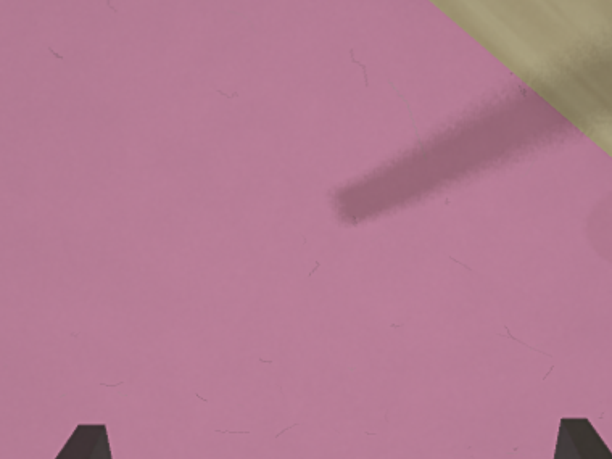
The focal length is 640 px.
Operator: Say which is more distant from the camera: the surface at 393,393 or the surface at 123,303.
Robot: the surface at 393,393
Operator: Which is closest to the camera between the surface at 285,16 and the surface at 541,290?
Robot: the surface at 285,16
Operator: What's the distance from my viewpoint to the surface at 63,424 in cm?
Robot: 25.2 centimetres
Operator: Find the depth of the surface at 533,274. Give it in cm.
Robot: 20.6 centimetres
